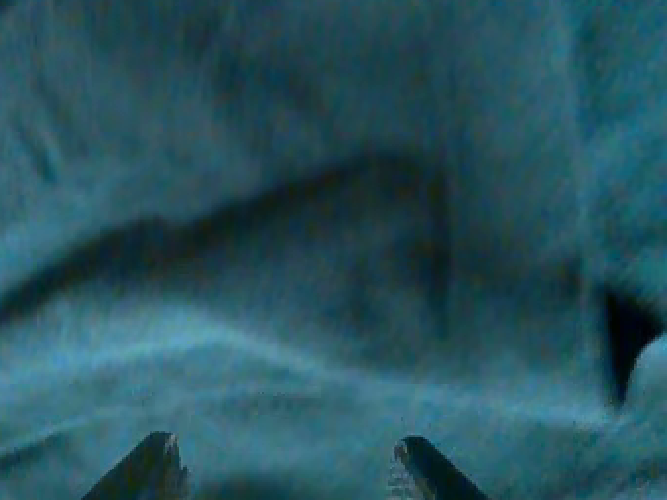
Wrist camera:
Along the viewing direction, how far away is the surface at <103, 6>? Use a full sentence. From the lens, the surface at <103, 6> is about 6 inches away.
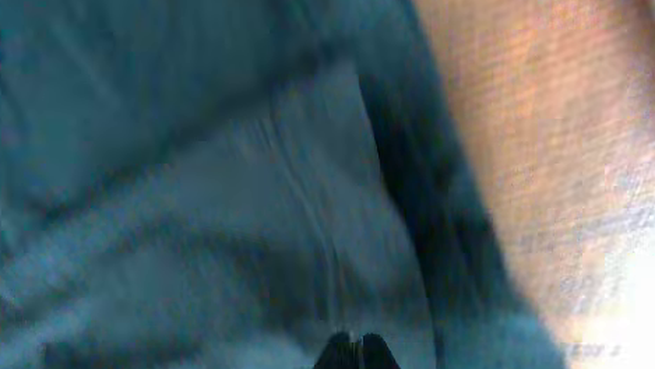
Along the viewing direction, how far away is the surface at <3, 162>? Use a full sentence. From the lens, the surface at <3, 162> is about 6 inches away.
